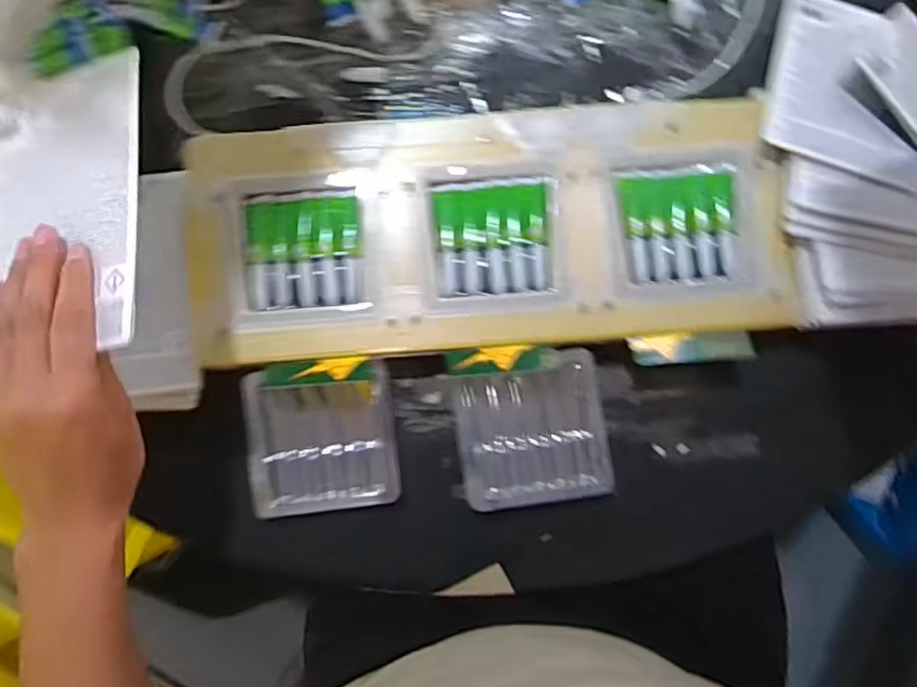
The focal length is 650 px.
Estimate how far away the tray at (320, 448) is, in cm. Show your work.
Opposite edges: (308, 362), (327, 512)
Actual span: about 10.9 cm
Span in the image = sqrt((327 - 308)^2 + (512 - 362)^2) = 151 px
Depth = focal length * actual span / span in the image = 650 * 10.9 / 151 = 46.9 cm
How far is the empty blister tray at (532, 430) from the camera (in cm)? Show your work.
Opposite edges: (457, 442), (605, 420)
Actual span: about 10.8 cm
Span in the image = sqrt((605 - 457)^2 + (442 - 420)^2) = 150 px
Depth = focal length * actual span / span in the image = 650 * 10.8 / 150 = 46.8 cm
